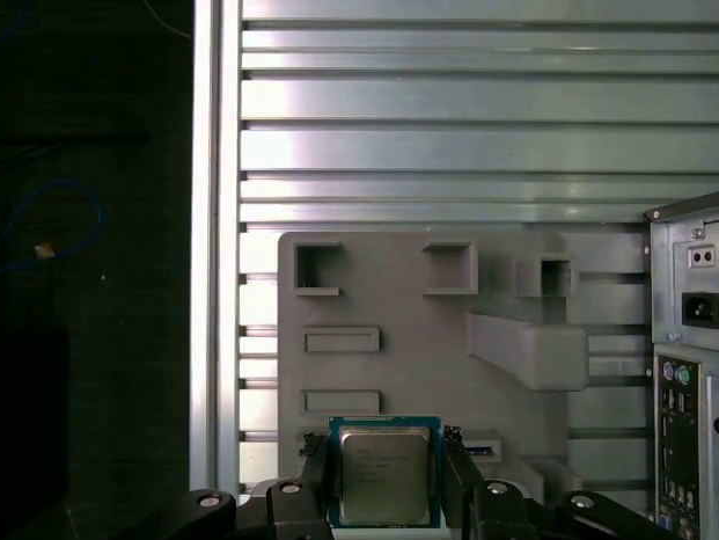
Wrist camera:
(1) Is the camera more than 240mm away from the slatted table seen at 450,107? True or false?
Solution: true
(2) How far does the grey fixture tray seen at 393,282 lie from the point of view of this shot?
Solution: approx. 345mm
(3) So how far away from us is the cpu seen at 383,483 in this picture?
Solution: approx. 145mm
